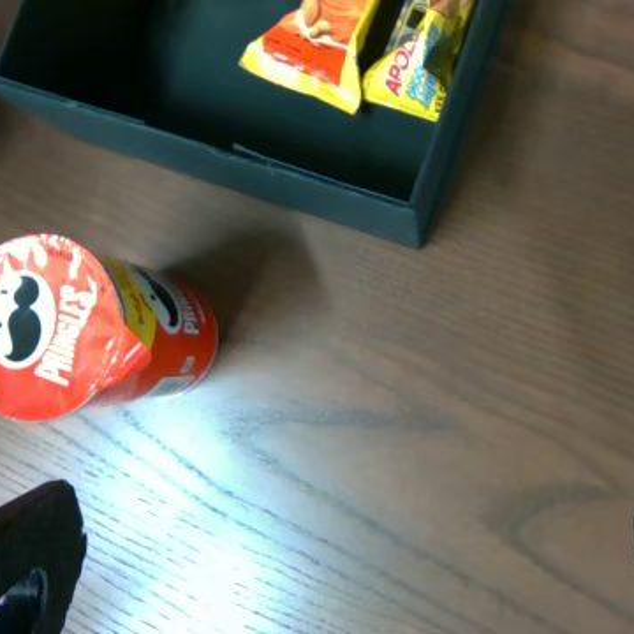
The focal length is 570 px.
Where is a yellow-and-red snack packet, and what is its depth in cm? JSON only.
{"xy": [303, 55], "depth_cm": 28.1}
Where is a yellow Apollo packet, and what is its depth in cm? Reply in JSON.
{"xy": [409, 78], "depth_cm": 27.0}
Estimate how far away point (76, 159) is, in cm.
32.5
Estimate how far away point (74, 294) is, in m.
0.21
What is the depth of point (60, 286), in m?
0.21
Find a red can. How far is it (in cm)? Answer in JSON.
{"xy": [80, 331], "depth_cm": 21.2}
